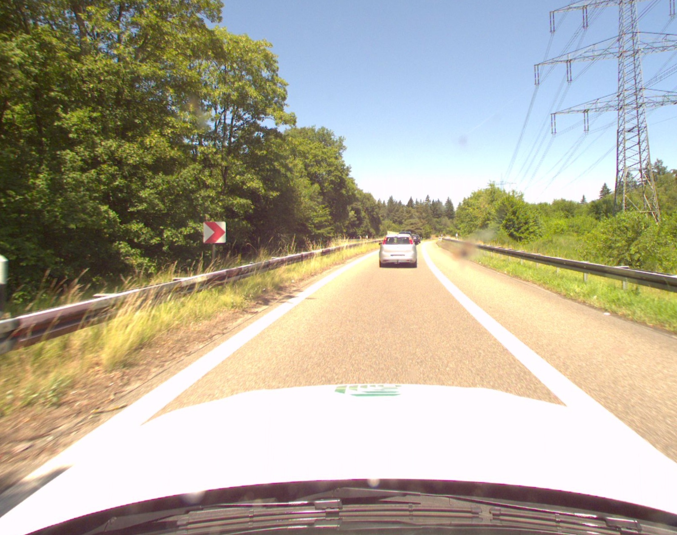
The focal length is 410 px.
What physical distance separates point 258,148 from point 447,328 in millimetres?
21053

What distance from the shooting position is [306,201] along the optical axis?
30133mm

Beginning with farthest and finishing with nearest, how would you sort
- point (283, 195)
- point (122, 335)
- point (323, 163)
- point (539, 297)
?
point (323, 163) > point (283, 195) > point (539, 297) > point (122, 335)

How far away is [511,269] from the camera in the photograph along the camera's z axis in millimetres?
14677

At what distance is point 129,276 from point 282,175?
16992mm

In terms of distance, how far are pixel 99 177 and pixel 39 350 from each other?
12.0 m

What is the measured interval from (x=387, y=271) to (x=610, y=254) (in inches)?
480

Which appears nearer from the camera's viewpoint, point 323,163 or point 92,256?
point 92,256

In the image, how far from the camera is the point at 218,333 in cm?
643

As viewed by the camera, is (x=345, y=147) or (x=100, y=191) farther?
(x=345, y=147)

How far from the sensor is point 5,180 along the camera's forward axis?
1271 centimetres

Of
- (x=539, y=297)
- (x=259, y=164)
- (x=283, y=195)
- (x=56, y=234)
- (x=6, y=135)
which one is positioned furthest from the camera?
(x=283, y=195)

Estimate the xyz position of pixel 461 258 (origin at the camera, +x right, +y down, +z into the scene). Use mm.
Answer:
(7314, -532, 23797)

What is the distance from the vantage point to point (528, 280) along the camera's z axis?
498 inches

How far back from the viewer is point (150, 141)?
590 inches

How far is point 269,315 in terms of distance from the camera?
7730 millimetres

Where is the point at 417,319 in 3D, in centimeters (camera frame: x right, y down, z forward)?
(142, 88, 731)

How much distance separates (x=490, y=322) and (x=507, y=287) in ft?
16.0

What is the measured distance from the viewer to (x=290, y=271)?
1387cm

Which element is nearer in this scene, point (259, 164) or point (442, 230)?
point (259, 164)

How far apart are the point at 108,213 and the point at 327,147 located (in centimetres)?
3414

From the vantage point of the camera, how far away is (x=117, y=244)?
53.4ft

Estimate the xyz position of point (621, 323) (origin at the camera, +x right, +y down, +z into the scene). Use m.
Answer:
(4.79, 0.92, 6.78)
